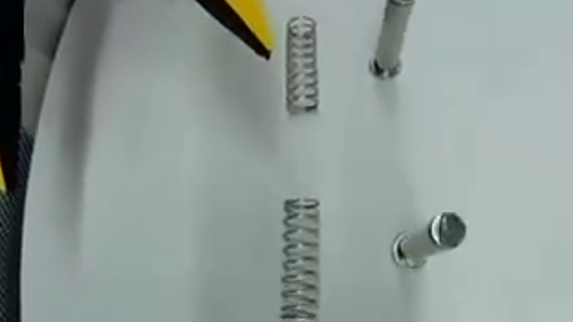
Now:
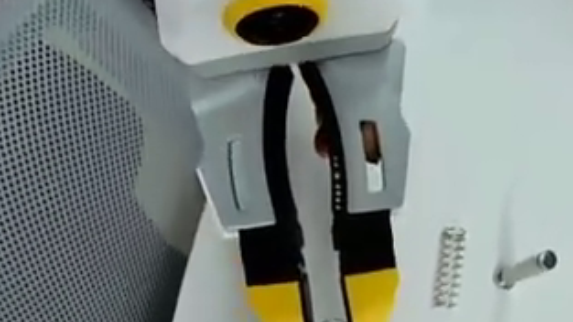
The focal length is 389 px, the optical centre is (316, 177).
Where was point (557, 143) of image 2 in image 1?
out of view
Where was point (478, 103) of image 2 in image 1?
out of view
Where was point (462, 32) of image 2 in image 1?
out of view
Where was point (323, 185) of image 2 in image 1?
[153, 29]
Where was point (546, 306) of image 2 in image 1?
[459, 92]
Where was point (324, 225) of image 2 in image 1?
[156, 64]
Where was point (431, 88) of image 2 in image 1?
out of view
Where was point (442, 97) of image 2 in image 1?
out of view
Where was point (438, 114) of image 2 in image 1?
out of view
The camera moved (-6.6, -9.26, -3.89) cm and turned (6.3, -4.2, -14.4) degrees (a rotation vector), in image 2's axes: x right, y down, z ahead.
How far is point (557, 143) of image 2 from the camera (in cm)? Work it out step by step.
Same point in image 1: out of view, so can't triangulate
Depth by eye ≈ 28.2 cm
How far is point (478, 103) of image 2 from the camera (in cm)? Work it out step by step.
Same point in image 1: out of view, so can't triangulate
Depth by eye ≈ 29.6 cm
